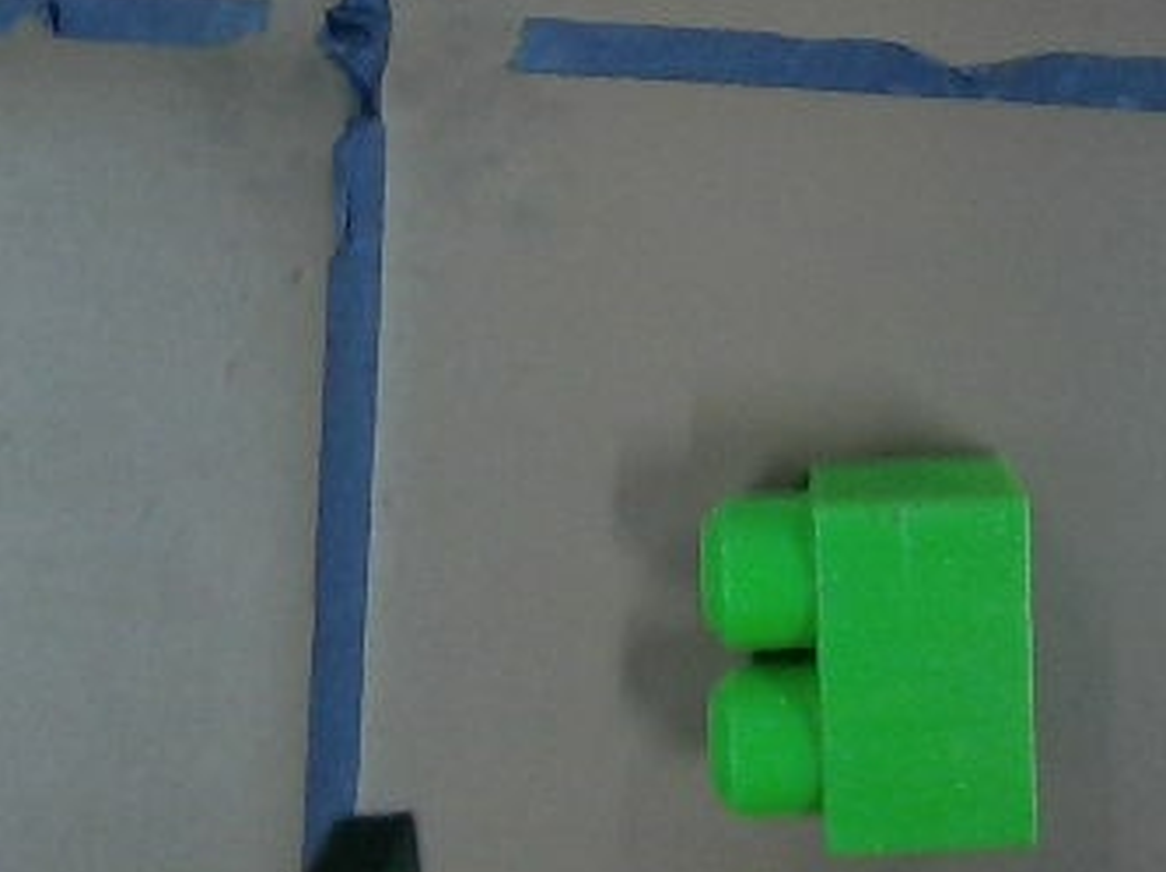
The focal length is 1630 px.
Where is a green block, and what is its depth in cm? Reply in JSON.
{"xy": [870, 590], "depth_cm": 28.0}
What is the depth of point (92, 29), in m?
0.300
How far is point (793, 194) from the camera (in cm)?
30.6
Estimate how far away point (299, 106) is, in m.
0.302
